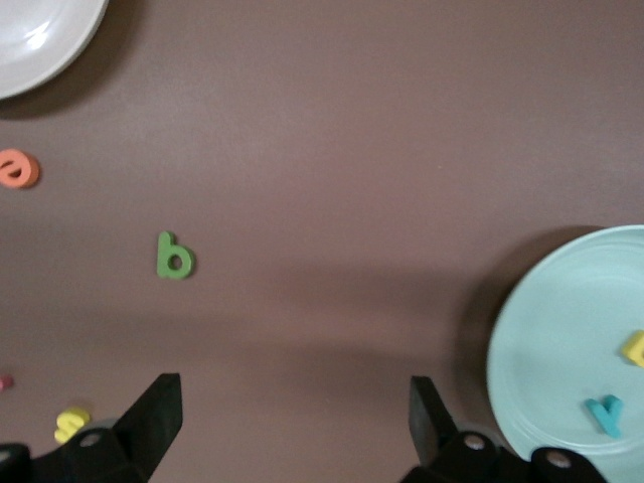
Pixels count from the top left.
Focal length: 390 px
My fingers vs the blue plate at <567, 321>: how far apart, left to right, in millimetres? 192 mm to the right
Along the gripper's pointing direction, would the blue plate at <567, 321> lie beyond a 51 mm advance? Yes
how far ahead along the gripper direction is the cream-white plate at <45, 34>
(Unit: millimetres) About 114 mm
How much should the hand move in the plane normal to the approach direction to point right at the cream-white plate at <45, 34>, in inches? 6.8 in to the left; 7.3 in up
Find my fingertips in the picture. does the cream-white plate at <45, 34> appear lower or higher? Higher
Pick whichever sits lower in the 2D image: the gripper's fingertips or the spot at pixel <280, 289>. The gripper's fingertips
